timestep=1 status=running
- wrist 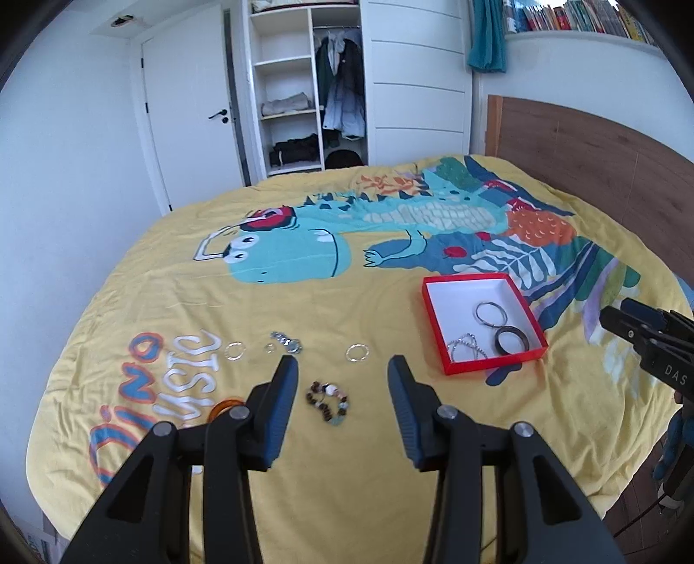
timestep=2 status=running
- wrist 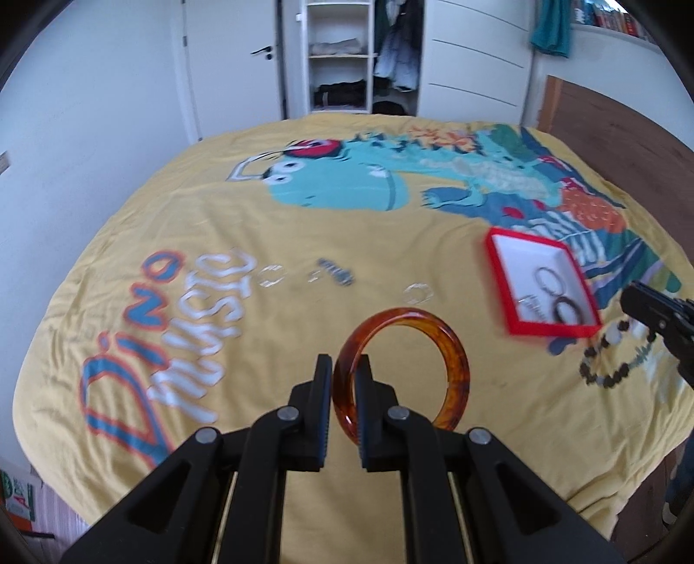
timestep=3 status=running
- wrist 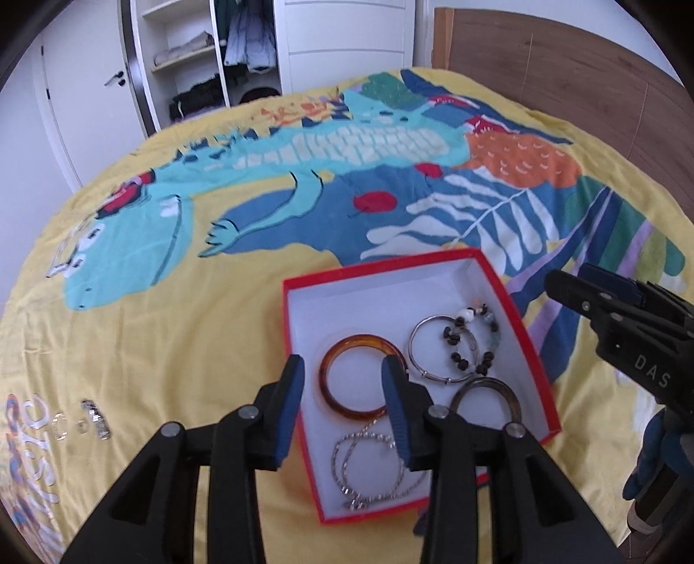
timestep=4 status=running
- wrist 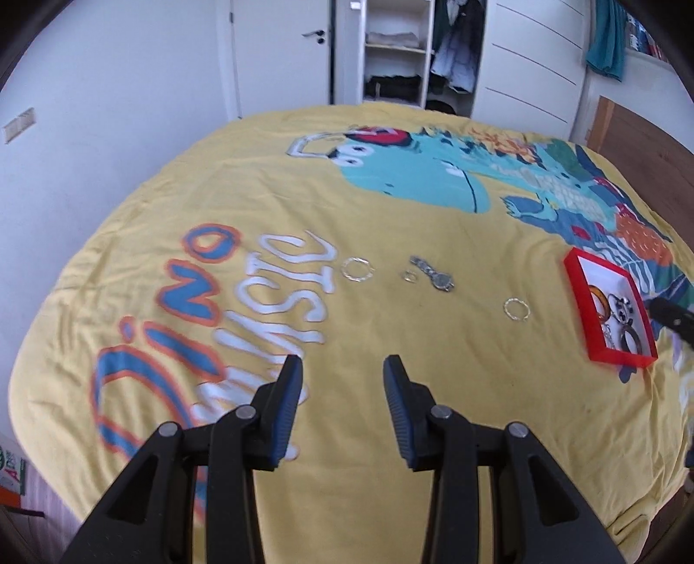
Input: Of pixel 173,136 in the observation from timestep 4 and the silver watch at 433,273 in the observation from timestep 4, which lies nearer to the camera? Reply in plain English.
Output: In the comparison between pixel 173,136 in the observation from timestep 4 and the silver watch at 433,273 in the observation from timestep 4, the closer to the camera is the silver watch at 433,273 in the observation from timestep 4.
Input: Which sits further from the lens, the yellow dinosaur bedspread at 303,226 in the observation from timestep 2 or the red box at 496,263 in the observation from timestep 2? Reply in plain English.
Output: Depth comparison of the red box at 496,263 in the observation from timestep 2 and the yellow dinosaur bedspread at 303,226 in the observation from timestep 2: the farther is the yellow dinosaur bedspread.
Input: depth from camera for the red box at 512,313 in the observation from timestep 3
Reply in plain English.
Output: The red box at 512,313 in the observation from timestep 3 lies at roughly 21.3 centimetres from the camera.
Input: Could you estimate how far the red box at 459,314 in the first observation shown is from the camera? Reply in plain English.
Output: The distance from the camera to the red box at 459,314 in the first observation shown is 47.7 centimetres.
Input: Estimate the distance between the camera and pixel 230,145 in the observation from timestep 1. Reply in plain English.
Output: From the lens, pixel 230,145 in the observation from timestep 1 is about 163.3 centimetres away.
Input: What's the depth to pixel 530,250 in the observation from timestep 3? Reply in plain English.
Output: The z-distance from the camera to pixel 530,250 in the observation from timestep 3 is 28.9 centimetres.
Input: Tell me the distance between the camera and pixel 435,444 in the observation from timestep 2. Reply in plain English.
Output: From where the picture was taken, pixel 435,444 in the observation from timestep 2 is about 6.1 centimetres away.
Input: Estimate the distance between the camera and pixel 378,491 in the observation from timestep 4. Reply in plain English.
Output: The image puts pixel 378,491 in the observation from timestep 4 at a depth of 17.3 centimetres.
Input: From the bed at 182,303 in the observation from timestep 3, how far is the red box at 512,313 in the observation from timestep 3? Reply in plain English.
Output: Measured point to point, the bed at 182,303 in the observation from timestep 3 and the red box at 512,313 in the observation from timestep 3 are 34.4 centimetres apart.
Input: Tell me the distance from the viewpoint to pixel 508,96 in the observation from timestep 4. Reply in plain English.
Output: The camera sees pixel 508,96 in the observation from timestep 4 at a depth of 97.8 centimetres.
